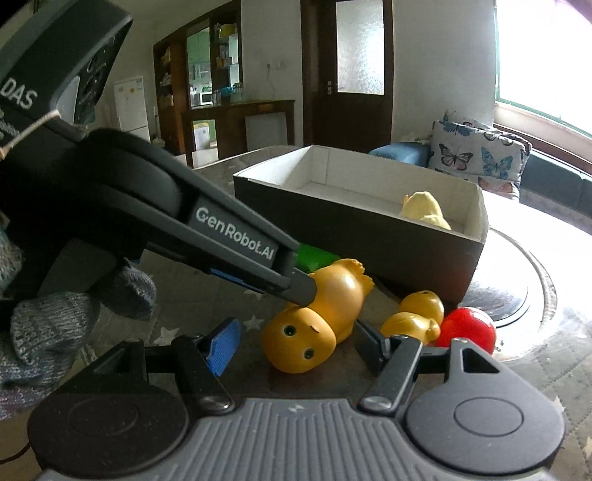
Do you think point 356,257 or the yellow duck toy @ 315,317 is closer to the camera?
The yellow duck toy @ 315,317 is closest.
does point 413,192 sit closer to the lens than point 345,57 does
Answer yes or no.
Yes.
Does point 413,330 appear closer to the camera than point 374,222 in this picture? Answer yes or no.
Yes.
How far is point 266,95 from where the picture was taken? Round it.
2.47 meters from the camera.
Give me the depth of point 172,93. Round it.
About 3.59 meters from the camera.
